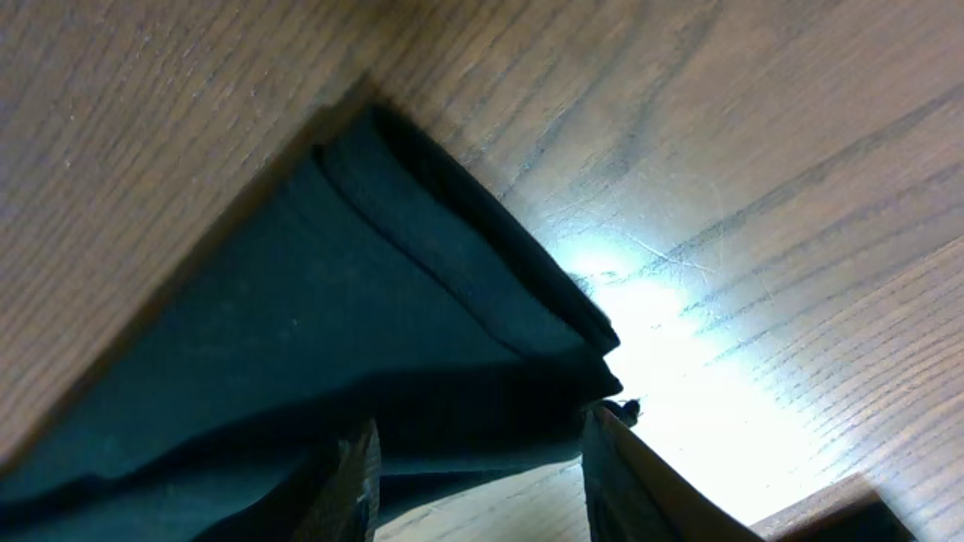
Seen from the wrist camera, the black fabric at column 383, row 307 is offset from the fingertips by 33 millimetres left.
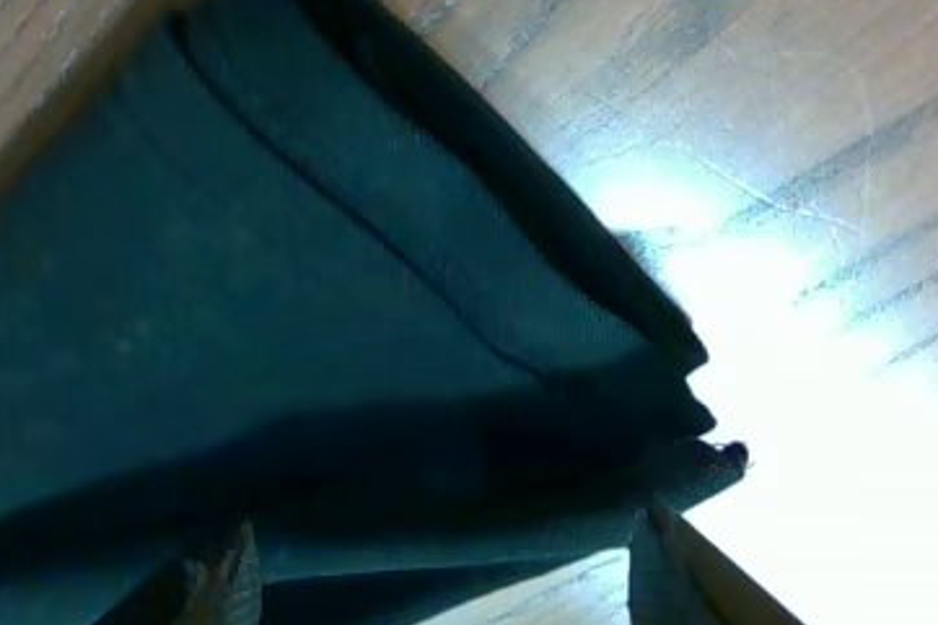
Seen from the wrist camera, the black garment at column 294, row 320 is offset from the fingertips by 30 millimetres left.
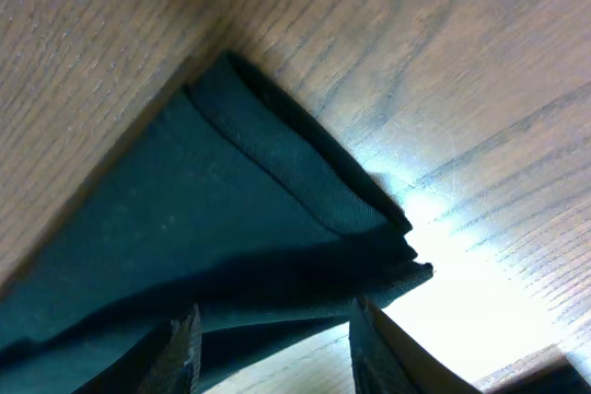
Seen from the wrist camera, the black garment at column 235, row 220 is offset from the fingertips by 18 millimetres left.
